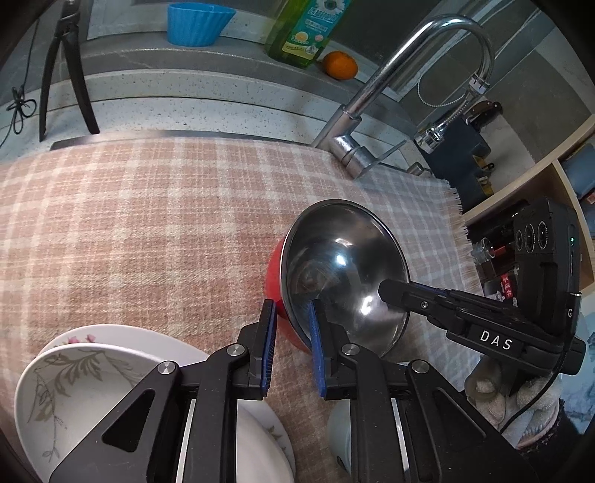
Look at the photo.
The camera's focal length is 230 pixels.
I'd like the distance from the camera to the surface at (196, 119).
The surface at (196, 119) sits 27.4 centimeters from the camera.

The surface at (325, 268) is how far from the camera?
Along the camera's viewing axis, the surface at (325, 268) is 17.5 centimeters out.

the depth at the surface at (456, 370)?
The surface at (456, 370) appears at a camera distance of 27.5 centimeters.

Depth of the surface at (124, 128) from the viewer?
As far as I can tell, the surface at (124, 128) is 21.3 centimeters from the camera.

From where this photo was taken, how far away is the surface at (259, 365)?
The z-distance from the camera to the surface at (259, 365) is 7.4 centimeters.

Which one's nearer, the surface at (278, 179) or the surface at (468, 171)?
Checking the surface at (278, 179) against the surface at (468, 171), the one with less depth is the surface at (278, 179).

